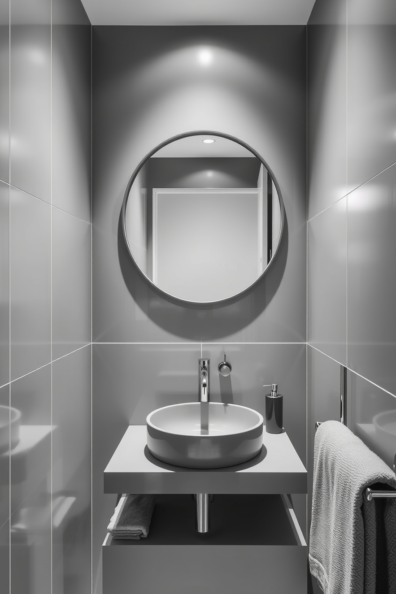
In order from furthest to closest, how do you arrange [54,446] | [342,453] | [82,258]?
[82,258] > [54,446] > [342,453]

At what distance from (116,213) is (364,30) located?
1.15 m

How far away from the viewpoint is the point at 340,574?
1043 mm

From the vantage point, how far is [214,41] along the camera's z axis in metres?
1.94

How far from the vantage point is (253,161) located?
194cm

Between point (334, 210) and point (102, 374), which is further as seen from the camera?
point (102, 374)

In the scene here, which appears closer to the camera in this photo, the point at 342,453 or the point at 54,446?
the point at 342,453

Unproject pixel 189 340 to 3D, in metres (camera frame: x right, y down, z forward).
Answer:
(-0.04, 0.19, 1.95)

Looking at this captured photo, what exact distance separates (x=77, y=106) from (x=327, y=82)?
935 mm

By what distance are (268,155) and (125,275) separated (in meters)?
0.81

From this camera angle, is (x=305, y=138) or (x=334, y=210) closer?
(x=334, y=210)

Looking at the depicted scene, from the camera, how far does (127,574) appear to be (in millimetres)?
1488

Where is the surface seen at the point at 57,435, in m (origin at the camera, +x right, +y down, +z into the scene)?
(-0.47, 0.46, 1.49)

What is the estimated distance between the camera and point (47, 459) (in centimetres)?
139

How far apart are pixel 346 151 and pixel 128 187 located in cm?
94

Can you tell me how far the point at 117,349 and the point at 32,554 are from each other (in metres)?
0.88

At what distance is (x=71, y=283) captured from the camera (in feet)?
5.50

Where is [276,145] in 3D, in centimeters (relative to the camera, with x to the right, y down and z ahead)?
(34, -65, 196)

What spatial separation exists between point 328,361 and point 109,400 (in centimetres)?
96

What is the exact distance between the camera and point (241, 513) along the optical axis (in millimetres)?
1743

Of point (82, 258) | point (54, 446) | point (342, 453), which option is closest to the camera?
point (342, 453)

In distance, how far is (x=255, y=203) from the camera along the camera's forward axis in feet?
6.36

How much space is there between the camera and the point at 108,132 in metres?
1.97
